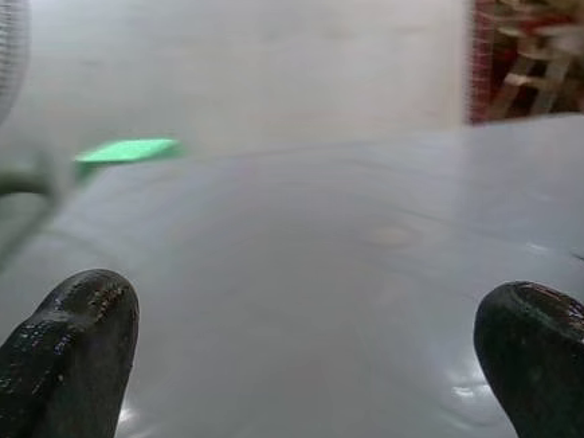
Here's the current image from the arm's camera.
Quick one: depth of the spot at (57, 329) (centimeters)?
about 7.5 centimetres
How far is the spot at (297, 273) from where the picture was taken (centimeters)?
about 46.5 centimetres
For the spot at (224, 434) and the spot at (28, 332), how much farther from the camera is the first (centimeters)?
about 21.2 centimetres
